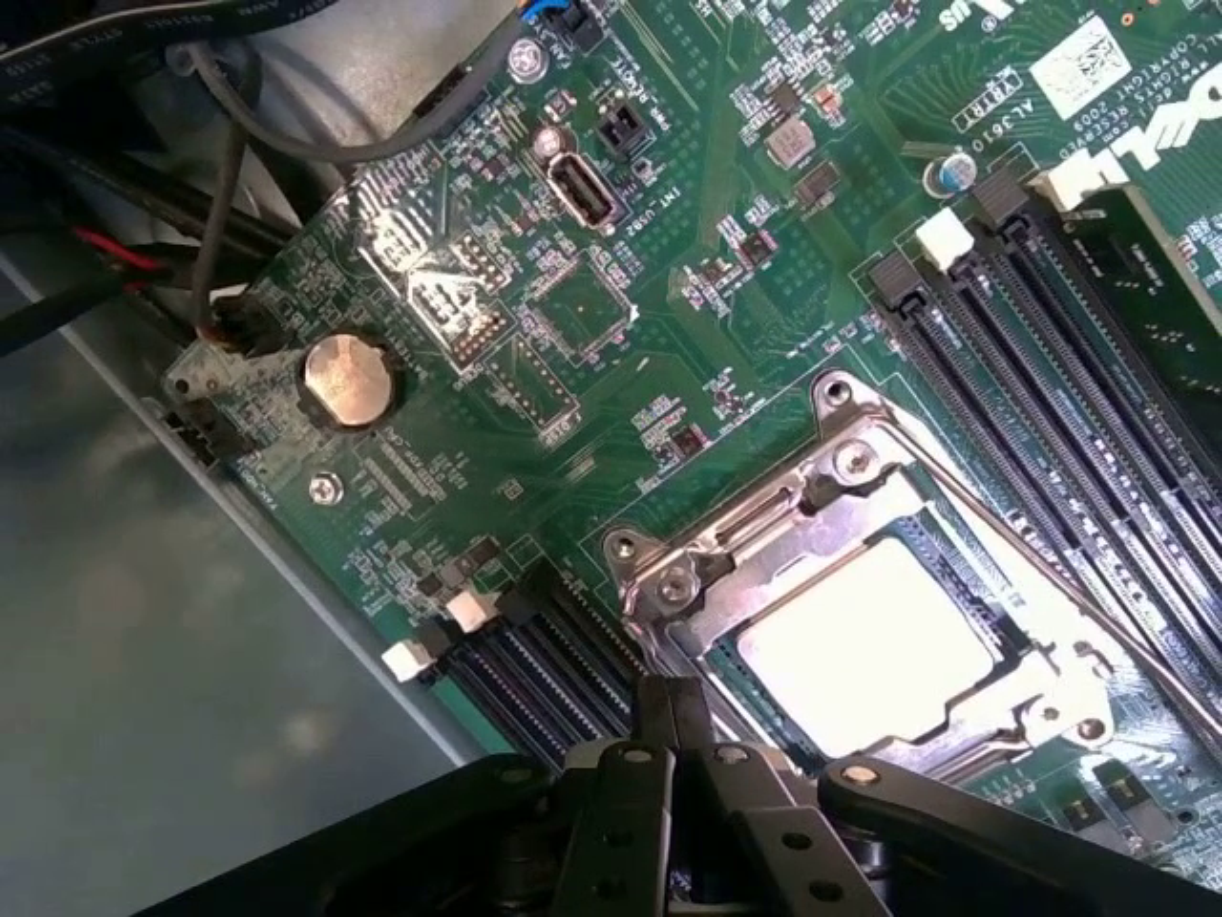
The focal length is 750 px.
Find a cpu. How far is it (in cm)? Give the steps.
Pixel: (871, 640)
Opposite edges: (794, 718), (941, 588)
Apparent size = √((941 - 794)² + (718 - 588)²) = 196 px
Real size ≈ 4.3 cm
Depth = focal length × real size / apparent size = 750 × 4.3 / 196 = 16.5 cm
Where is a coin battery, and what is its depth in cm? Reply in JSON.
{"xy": [350, 379], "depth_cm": 16.2}
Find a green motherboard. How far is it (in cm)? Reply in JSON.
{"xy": [573, 287], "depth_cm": 15.5}
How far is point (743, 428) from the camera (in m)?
0.158
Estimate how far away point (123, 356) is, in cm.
17.1
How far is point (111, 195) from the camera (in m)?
0.173
